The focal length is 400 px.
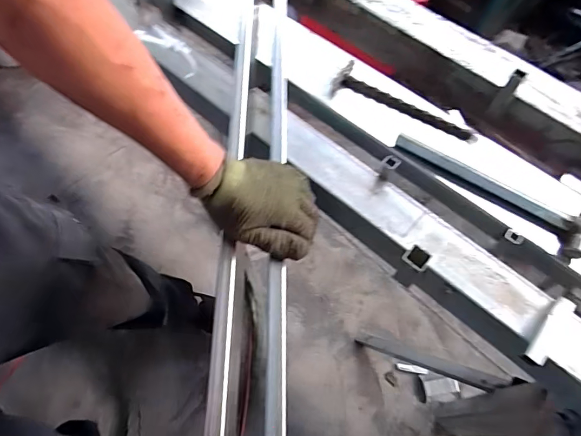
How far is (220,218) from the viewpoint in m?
0.452

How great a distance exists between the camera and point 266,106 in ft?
2.336

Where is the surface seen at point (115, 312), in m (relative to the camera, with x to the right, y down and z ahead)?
(-0.332, 0.180, 0.754)

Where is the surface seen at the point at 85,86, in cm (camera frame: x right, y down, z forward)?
(-18.1, -11.7, 35.2)

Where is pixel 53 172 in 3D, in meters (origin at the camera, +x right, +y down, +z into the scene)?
(-0.875, -0.167, 1.470)

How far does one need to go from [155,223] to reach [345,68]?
906 mm

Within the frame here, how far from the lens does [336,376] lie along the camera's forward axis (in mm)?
1177

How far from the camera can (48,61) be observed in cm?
33.3

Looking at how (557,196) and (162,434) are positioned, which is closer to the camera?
(557,196)

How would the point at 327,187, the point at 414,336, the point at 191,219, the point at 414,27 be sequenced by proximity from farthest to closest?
the point at 191,219 → the point at 414,336 → the point at 414,27 → the point at 327,187

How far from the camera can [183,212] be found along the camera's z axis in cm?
144.7

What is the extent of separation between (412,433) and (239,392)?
0.498 metres

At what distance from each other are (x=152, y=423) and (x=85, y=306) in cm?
60.3

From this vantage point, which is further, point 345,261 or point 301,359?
point 345,261

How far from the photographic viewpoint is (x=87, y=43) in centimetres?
32.0

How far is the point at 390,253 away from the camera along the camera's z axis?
24.09 inches

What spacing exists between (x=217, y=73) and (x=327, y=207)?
13.37 inches

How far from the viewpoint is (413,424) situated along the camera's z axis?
3.677 ft

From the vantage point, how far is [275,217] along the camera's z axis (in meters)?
0.449

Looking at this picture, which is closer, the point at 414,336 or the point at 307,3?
the point at 307,3

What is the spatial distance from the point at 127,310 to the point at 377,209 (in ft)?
1.689

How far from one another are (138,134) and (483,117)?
2.143 ft

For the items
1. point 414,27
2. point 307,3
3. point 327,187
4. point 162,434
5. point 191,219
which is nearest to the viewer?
point 327,187
